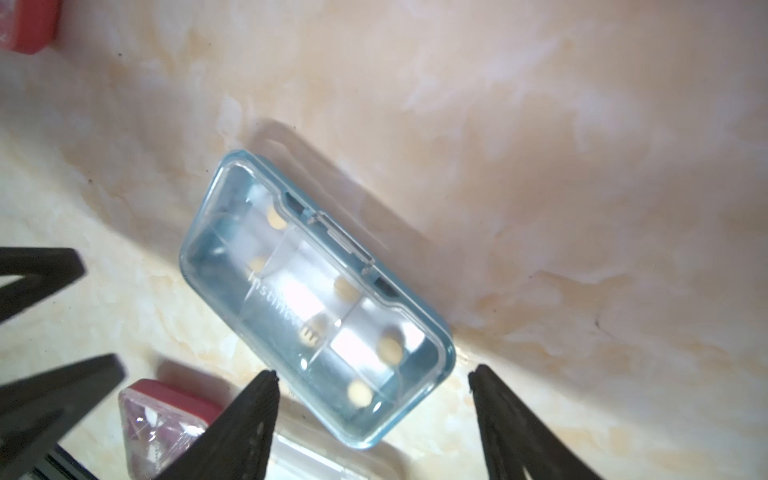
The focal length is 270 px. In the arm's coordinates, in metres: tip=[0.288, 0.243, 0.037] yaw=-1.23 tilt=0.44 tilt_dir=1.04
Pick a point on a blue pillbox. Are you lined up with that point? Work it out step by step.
Blue pillbox: at (315, 299)
Where the gripper would land: (396, 345)
Gap right in the picture ~ -0.040 m
Gap up in the picture ~ 0.016 m
Picture right, in the arm's axes = (cos(yaw), sin(yaw)) = (cos(-1.23), sin(-1.23)) = (0.334, -0.942)
Picture up, in the arm's axes = (-sin(yaw), cos(yaw)) = (0.942, 0.334)
Move = gap right * picture right + gap up * picture up = -0.040 * (0.334, -0.942) + 0.016 * (0.942, 0.334) = (0.002, 0.043) m
Target = tip + move = (0.288, 0.243) + (0.002, 0.043) = (0.290, 0.286) m
Distance to move = sqrt(0.002**2 + 0.043**2) = 0.043 m
Lined up (within 0.02 m)? 0.043 >= 0.02, so no
